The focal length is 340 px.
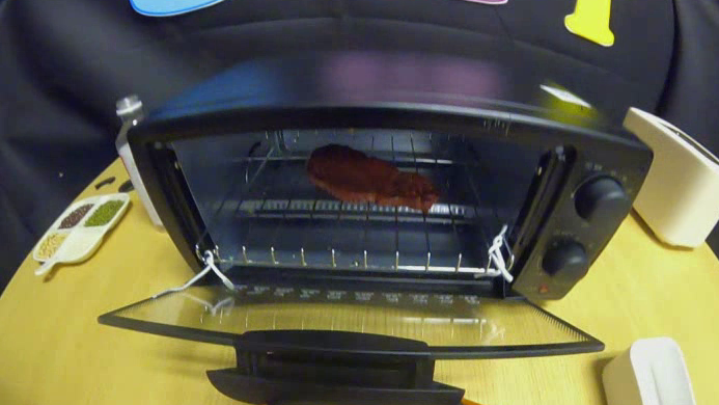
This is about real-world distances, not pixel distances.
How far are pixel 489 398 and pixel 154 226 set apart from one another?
1.352ft

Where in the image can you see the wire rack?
(349, 242)

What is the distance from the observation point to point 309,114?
160 millimetres

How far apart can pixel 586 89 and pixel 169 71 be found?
88.4 cm

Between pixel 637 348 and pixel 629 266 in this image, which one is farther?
pixel 629 266

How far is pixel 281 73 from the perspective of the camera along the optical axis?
234 mm

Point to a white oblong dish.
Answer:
[655,402]

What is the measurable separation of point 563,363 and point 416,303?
0.452ft

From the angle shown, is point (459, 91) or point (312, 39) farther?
point (312, 39)

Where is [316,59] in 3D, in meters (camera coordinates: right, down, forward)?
(-0.037, -0.151, 0.283)

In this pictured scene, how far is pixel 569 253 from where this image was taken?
202 millimetres

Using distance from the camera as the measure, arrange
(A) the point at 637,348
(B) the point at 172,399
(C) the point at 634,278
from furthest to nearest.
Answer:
(C) the point at 634,278 → (B) the point at 172,399 → (A) the point at 637,348

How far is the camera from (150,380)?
19.8cm

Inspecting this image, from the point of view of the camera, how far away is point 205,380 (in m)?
0.20

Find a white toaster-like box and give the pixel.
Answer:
(681, 178)

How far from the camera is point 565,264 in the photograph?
0.671 feet

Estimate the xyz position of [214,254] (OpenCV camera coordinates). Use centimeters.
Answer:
(-12.2, 4.6, 26.4)

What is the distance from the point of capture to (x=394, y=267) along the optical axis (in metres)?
0.28

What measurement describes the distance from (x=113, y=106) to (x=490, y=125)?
2.464 ft

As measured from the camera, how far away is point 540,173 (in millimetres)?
187

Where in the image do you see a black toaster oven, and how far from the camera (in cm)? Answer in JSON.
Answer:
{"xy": [577, 196], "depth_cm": 17.9}
